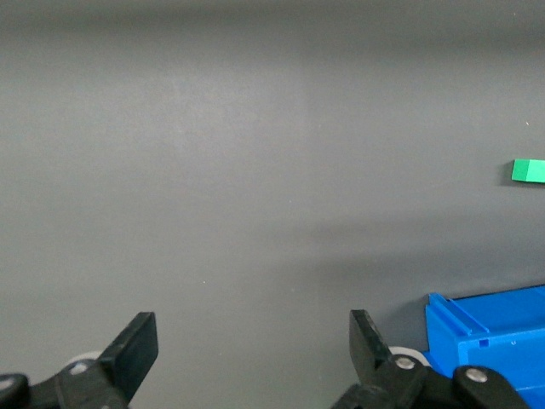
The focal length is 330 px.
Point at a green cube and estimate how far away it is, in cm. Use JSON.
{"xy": [528, 170], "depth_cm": 54.1}
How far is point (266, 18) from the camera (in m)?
0.526
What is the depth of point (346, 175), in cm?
56.6
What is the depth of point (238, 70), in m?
0.539
